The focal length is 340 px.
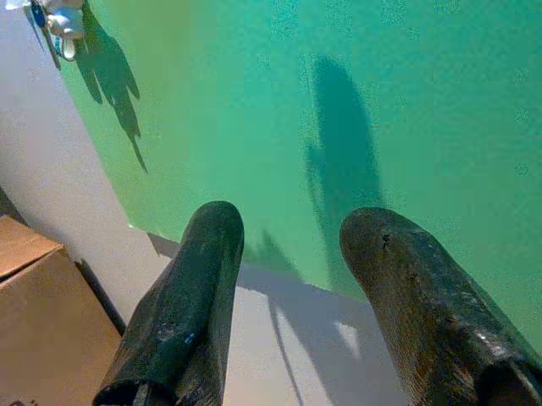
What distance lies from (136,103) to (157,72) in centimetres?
4.8

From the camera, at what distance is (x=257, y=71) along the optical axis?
20.3 cm

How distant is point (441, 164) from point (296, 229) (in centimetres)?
11.4

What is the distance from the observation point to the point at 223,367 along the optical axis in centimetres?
7.3

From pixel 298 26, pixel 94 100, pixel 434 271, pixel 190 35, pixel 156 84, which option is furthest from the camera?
pixel 94 100

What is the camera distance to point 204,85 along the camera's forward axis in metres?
0.234

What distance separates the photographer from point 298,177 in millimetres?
223

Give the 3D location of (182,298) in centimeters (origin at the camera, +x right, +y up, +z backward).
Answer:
(-1.6, -1.8, -6.2)

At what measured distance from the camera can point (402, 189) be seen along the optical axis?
181 mm

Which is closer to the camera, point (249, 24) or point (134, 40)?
point (249, 24)

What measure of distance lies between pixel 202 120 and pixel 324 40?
4.58 inches

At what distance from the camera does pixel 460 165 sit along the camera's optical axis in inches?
6.20

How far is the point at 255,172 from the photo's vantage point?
0.245 m

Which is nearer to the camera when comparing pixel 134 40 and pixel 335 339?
pixel 134 40

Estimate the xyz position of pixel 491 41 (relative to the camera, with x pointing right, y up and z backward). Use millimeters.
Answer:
(88, 62, -130)

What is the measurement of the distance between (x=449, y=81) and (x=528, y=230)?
7.8cm

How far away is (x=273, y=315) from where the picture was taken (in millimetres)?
362
